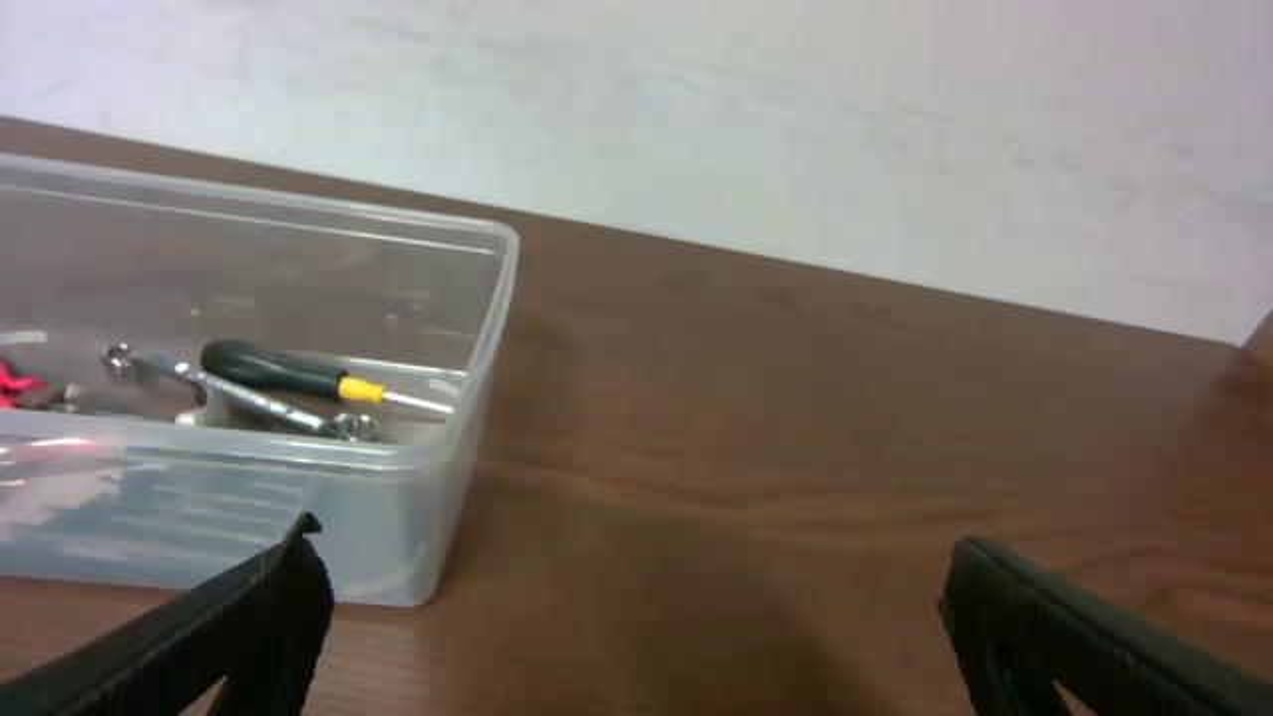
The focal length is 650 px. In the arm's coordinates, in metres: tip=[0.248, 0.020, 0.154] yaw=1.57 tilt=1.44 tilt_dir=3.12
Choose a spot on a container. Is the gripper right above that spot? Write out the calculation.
Container: at (156, 261)
Spot straight below the gripper: below the image
Error right in the image ≈ -0.265 m
Error up in the image ≈ 0.281 m
Image right, in the arm's axes = (cos(yaw), sin(yaw)) = (cos(1.57), sin(1.57)) = (0.001, 1.000)
Image up, in the arm's axes = (-sin(yaw), cos(yaw)) = (-1.000, 0.001)
Move = error right × image right + error up × image up = -0.265 × (0.001, 1.000) + 0.281 × (-1.000, 0.001) = (-0.281, -0.265) m
New position = tip + move = (0.248, 0.020) + (-0.281, -0.265) = (-0.033, -0.245) m
Distance to move = √((-0.281)² + (-0.265)²) = 0.386 m
Lined up (within 0.02 m)? 0.386 ≥ 0.02, so no
